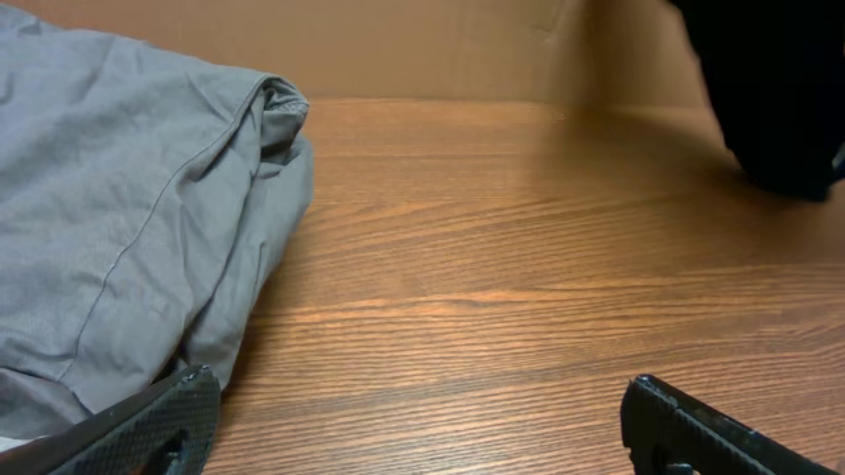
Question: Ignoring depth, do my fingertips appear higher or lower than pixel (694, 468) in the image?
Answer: higher

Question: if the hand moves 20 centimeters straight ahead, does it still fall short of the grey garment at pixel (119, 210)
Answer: no

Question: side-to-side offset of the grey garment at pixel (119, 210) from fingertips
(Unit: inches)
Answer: 5 left

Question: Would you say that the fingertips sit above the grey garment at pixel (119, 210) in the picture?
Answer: no

